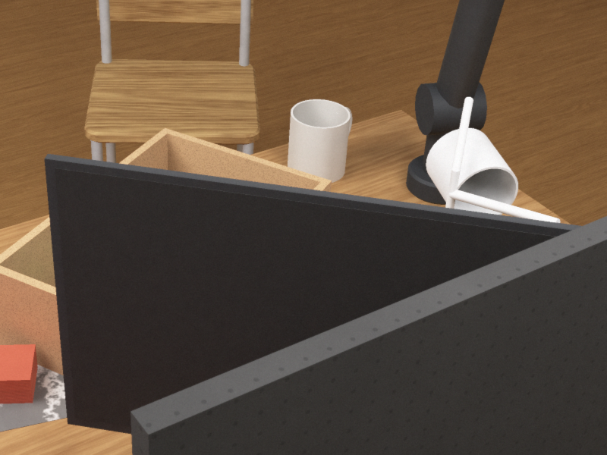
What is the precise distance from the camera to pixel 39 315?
1.25 meters

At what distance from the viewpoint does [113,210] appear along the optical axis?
95.0 cm

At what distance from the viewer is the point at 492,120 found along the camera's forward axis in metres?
3.84

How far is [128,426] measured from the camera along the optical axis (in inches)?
43.27

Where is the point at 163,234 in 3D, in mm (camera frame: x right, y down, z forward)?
(-123, 6, 957)

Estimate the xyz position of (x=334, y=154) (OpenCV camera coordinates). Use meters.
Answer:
(0.047, -0.110, 1.638)

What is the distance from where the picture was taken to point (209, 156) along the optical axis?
1505 millimetres

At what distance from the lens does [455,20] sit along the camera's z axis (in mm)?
1472

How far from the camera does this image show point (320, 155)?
64.18 inches

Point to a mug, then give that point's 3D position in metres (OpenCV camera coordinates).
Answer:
[319, 142], at (0.024, -0.125, 1.618)

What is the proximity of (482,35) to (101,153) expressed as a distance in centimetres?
148.9

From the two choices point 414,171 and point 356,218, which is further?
point 414,171

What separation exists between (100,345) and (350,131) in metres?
0.78

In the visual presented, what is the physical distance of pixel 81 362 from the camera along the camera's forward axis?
1058 millimetres

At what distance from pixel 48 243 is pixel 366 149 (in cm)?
60.8

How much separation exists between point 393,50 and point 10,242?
116.44 inches

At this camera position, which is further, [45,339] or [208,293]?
[45,339]

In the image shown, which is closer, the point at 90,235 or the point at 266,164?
the point at 90,235
